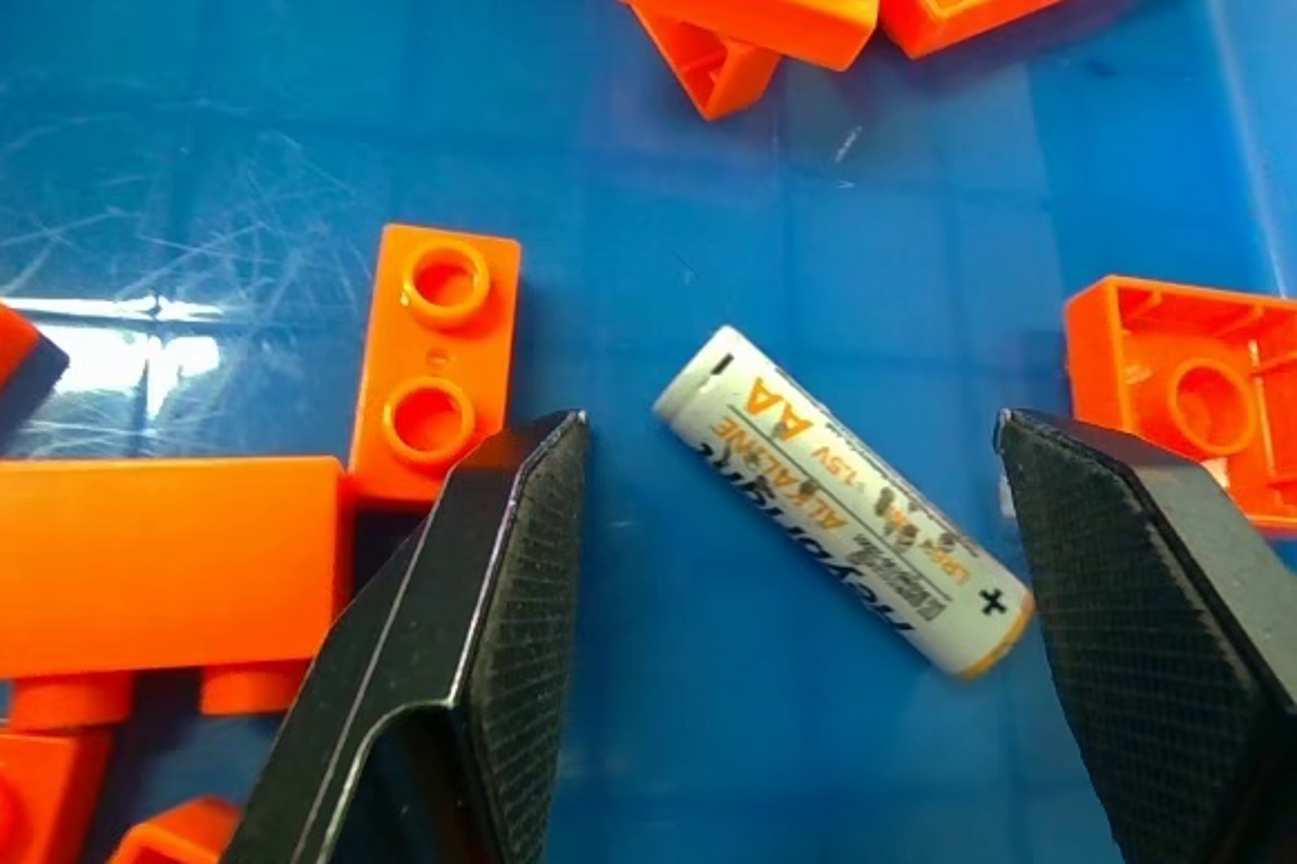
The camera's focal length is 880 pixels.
Measured from the camera, the battery at pixel [844, 498] is 105 mm away.
The physical width of the battery at pixel [844, 498] comes out to 14 mm.
The estimated length of the battery at pixel [844, 498] is 51 mm.
